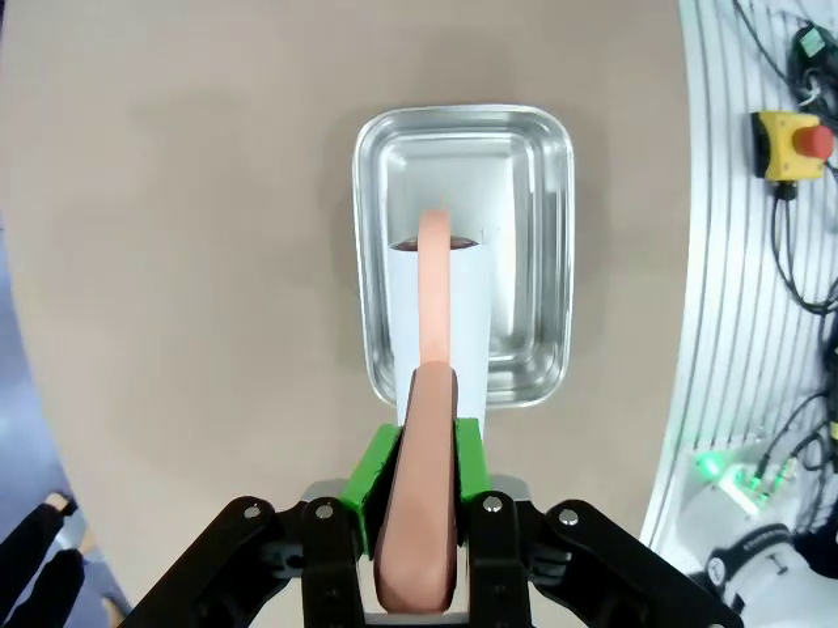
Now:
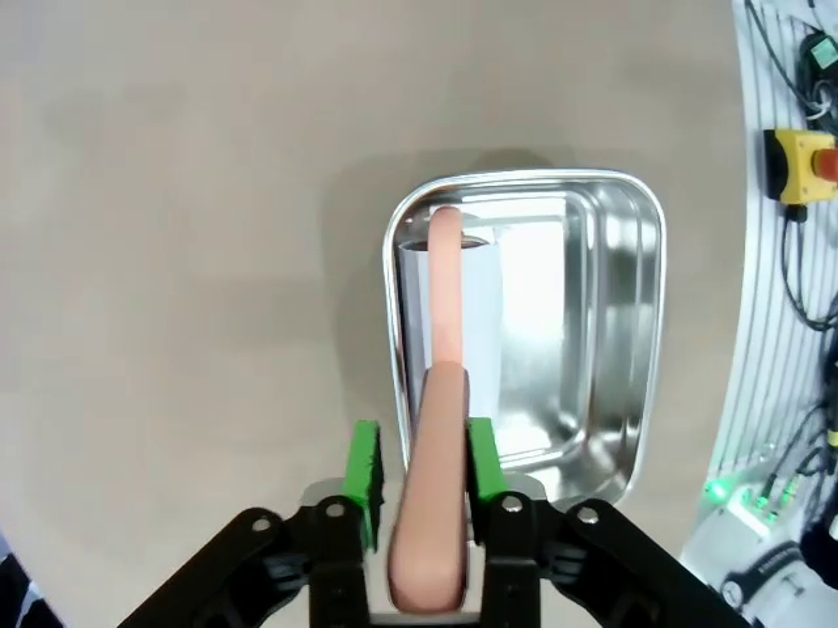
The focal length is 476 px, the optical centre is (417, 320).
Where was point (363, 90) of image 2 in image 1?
[358, 61]
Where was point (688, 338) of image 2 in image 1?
[634, 270]
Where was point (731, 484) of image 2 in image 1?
[724, 462]
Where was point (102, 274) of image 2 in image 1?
[164, 187]
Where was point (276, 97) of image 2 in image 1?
[297, 65]
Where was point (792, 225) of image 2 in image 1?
[782, 205]
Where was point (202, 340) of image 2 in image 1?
[231, 239]
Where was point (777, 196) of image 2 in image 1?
[763, 174]
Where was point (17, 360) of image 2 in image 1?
[87, 255]
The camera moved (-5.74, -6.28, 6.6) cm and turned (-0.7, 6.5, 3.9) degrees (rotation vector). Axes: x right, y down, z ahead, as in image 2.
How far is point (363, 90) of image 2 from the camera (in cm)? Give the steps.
In image 1: (358, 61)
Lens distortion: too large to triangulate
Depth by eye ≈ 21.0 cm
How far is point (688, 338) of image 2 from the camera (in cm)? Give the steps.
In image 1: (634, 270)
Lens distortion: too large to triangulate
Depth by eye ≈ 27.8 cm
